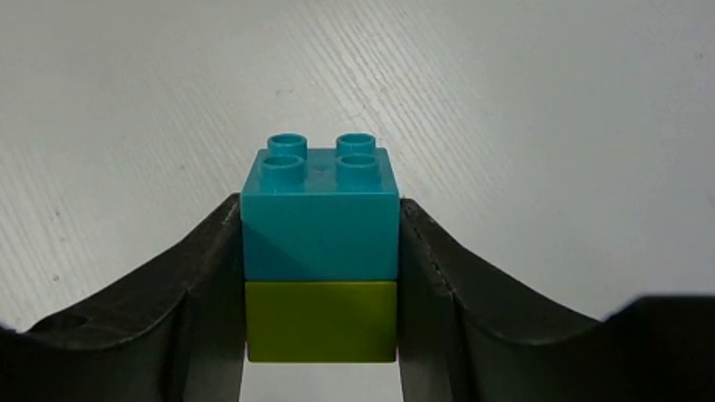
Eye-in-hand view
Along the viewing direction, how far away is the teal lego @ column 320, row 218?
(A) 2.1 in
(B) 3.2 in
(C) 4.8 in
C
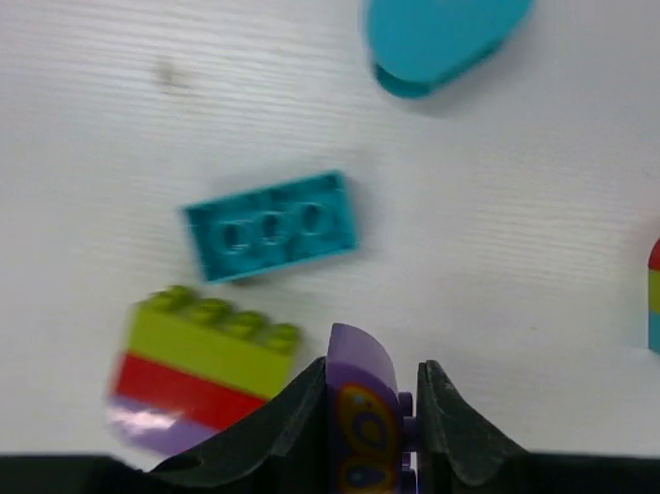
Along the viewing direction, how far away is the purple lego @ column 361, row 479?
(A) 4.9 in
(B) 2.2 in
A
